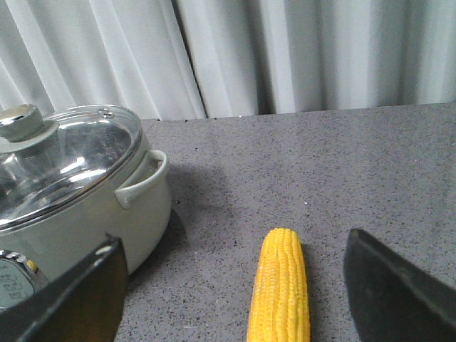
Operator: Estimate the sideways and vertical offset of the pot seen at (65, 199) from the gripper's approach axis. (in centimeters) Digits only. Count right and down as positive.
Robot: (-14.7, 7.1)
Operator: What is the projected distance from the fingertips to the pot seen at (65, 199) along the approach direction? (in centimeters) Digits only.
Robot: 18.9
